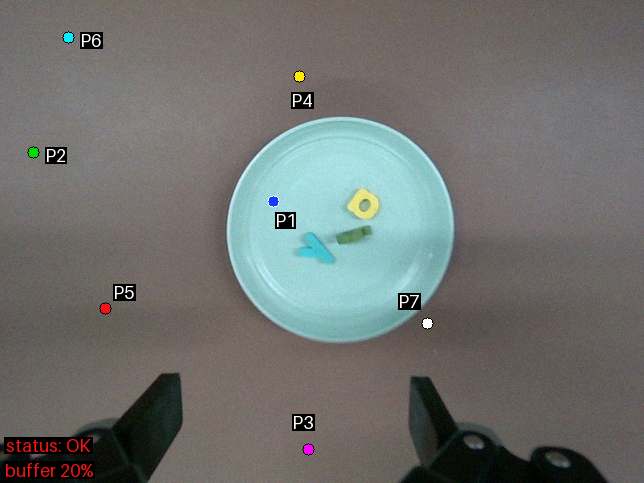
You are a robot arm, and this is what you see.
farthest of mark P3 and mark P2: Mark P3.
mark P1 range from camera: 34.8 cm.
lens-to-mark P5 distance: 37.0 cm.
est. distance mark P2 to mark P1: 21.7 cm.
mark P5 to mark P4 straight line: 28.2 cm.
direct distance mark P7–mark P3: 18.1 cm.
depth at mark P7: 38.5 cm.
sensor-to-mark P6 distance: 32.7 cm.
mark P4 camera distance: 34.0 cm.
